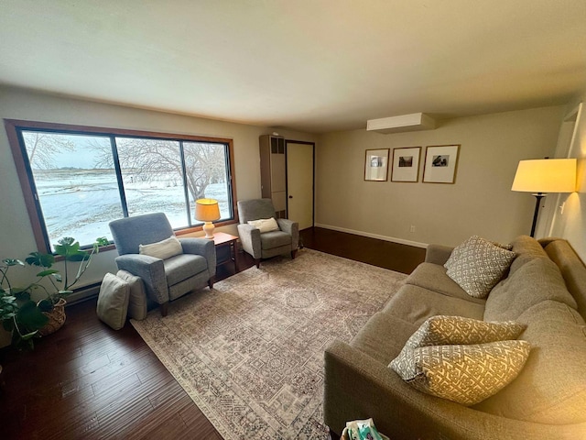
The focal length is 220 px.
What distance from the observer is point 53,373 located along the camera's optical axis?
1.65 m

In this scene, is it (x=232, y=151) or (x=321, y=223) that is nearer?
(x=232, y=151)

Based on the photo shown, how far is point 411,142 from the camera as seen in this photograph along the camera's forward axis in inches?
154

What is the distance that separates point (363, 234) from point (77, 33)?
4690 mm

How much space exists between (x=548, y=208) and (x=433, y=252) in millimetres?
1901

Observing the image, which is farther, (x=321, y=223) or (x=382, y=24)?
(x=321, y=223)

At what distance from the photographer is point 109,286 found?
217cm

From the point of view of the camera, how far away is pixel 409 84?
2.06 metres

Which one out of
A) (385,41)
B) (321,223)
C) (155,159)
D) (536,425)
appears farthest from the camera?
(321,223)

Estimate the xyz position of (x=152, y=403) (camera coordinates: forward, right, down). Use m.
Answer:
(1.44, -0.90, 1.18)

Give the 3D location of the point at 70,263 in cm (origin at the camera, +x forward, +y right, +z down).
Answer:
(243, -240, 47)

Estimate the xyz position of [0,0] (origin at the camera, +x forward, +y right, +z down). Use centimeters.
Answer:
(96, -125, -94)

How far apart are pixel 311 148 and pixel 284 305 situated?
3.76 m

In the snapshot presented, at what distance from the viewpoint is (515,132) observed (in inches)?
121

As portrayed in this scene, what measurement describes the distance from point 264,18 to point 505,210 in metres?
4.03

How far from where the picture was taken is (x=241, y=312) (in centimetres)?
232

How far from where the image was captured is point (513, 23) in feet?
3.81

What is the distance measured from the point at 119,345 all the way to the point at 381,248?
3.77 m

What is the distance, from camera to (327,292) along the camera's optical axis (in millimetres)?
2658

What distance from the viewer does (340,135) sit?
4809mm

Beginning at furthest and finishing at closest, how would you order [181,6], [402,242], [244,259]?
[402,242] → [244,259] → [181,6]

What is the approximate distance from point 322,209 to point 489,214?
3.05 meters

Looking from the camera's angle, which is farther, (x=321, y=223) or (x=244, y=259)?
(x=321, y=223)
